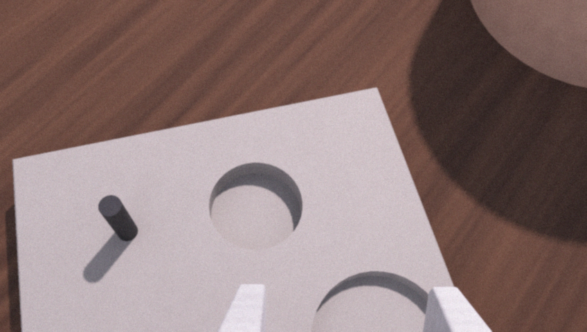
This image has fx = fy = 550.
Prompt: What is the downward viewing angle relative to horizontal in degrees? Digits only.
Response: 64

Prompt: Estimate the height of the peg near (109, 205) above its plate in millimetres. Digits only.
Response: 20

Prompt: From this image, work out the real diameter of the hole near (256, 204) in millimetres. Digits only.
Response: 27

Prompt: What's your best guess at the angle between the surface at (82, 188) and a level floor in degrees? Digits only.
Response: 0

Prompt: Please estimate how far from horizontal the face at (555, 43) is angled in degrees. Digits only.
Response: 88

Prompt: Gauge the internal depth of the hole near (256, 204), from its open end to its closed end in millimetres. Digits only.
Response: 8

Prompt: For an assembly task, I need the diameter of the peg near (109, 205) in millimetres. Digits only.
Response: 6

